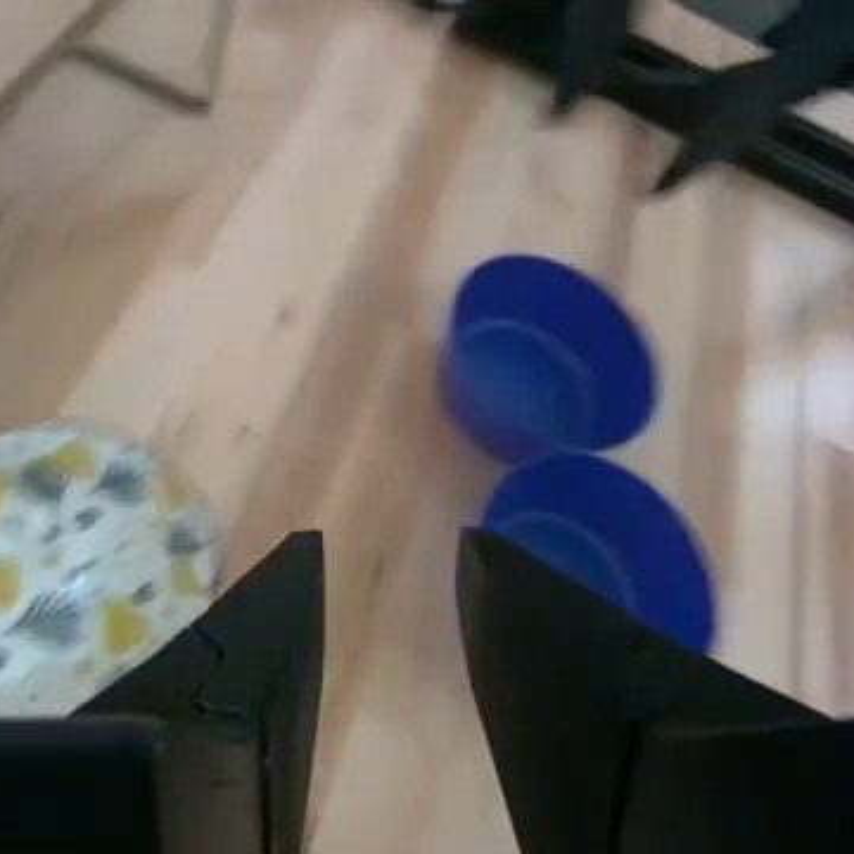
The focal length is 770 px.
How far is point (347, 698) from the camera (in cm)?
33.4
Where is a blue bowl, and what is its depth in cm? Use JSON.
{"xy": [572, 508], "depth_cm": 39.3}
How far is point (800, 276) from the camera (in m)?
0.565
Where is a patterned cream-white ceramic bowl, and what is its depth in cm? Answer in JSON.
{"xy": [34, 572], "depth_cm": 31.6}
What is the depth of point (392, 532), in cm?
37.7
